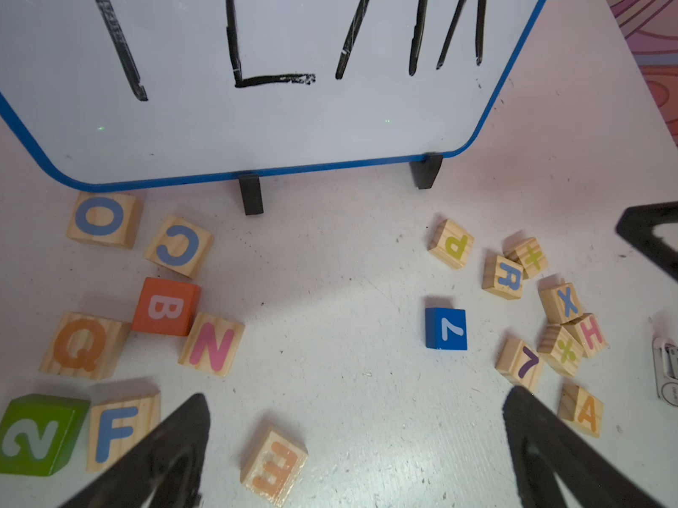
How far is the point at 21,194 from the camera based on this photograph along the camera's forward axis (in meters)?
0.18

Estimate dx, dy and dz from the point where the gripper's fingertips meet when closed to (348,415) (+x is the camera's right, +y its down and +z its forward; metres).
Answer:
(0.004, 0.059, 0.109)

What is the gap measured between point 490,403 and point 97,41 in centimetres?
32.9

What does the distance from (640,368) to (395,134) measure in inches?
13.53

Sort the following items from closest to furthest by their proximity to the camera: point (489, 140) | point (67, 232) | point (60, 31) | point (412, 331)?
point (60, 31), point (67, 232), point (412, 331), point (489, 140)

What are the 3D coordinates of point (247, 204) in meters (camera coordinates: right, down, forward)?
(-0.064, -0.033, 0.202)

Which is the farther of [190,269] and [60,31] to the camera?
[190,269]

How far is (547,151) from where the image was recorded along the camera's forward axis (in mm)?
321

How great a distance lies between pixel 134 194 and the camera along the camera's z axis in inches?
7.71

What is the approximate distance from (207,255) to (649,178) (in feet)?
1.77

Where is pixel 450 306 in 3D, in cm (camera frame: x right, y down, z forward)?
(9.7, 4.2, 24.6)

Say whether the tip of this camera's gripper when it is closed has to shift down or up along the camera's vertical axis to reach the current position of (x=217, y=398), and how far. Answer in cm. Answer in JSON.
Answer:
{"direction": "down", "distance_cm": 3.8}

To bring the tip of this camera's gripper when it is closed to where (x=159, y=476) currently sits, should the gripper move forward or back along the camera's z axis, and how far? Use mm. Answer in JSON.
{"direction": "back", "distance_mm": 22}

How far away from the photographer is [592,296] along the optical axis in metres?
0.29

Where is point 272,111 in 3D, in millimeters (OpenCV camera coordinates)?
(-41, -81, 174)

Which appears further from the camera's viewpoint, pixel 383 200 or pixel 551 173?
pixel 551 173

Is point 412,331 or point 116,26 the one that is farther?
point 412,331

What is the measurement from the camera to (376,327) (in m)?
0.22

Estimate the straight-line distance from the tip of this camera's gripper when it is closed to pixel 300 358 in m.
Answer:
0.11

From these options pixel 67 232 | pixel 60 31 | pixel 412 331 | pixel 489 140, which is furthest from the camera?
pixel 489 140

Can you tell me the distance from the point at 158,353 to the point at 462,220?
26.1 cm

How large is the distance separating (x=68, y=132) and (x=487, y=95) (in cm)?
27.1

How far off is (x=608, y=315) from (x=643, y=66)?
1.491 feet

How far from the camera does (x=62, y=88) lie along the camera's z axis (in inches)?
5.35

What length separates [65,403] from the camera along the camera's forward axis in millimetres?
157

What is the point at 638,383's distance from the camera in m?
0.28

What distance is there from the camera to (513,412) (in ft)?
0.29
